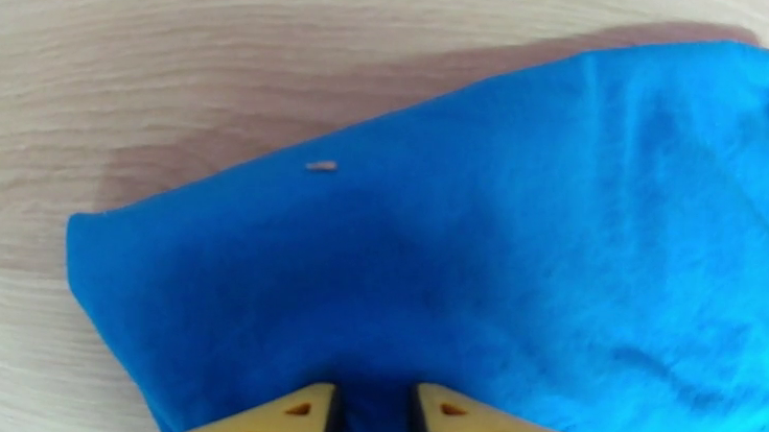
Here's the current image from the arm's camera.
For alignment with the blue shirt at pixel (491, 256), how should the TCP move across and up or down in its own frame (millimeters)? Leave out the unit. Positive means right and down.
(25, -27)
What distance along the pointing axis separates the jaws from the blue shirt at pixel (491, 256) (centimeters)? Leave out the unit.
1.9
